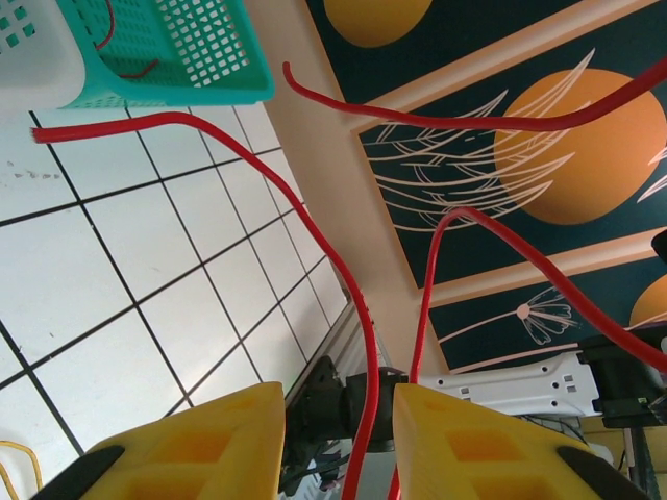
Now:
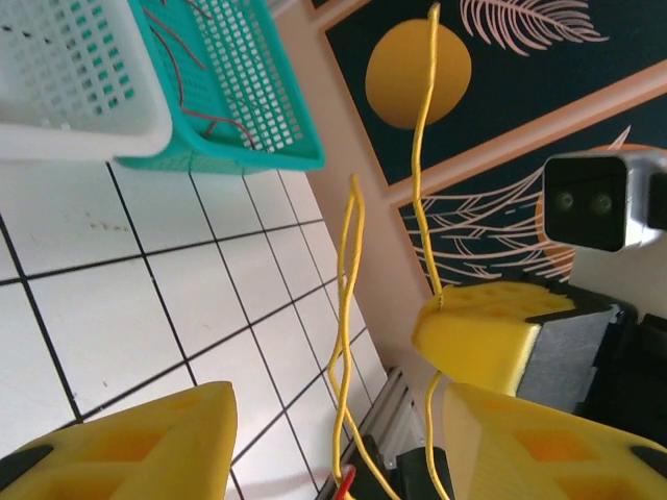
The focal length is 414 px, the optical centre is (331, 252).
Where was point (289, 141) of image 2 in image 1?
[235, 67]
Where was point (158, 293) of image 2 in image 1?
[100, 240]
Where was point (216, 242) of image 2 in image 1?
[161, 181]
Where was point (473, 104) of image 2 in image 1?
[437, 21]
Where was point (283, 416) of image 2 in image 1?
[240, 346]
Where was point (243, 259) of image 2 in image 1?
[192, 197]
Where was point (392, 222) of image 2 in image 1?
[352, 149]
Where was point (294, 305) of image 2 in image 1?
[249, 240]
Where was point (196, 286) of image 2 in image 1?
[142, 230]
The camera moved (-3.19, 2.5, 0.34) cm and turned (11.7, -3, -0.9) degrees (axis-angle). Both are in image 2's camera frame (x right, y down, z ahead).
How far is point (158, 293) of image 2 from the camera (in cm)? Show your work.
In image 1: (100, 240)
Lens distortion: small
Corrected for the turn = (100, 240) rotated by (-11.7, 3, 0.9) degrees = (124, 321)
Shift in x = 124 − 158 = -34 px
Pixels from centre = 124 − 331 = -207 px
Depth = (focal length × move right − pixels from centre × move ahead) / shift = (414 × (-3.19) − (-207) × 0.34) / (-34) = (-1320.66 − (-70.38)) / (-34) = -1250.28 / (-34) = 36.8 cm
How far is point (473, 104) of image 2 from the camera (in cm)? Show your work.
In image 1: (437, 21)
Lens distortion: small
Corrected for the turn = (437, 21) rotated by (-11.7, 3, 0.9) degrees = (453, 121)
Shift in x = 453 − 473 = -20 px
Pixels from centre = 453 − 331 = 122 px
Depth = (focal length × move right − pixels from centre × move ahead) / shift = (414 × (-3.19) − 122 × 0.34) / (-20) = (-1320.66 − 41.48) / (-20) = -1362.14 / (-20) = 68.1 cm
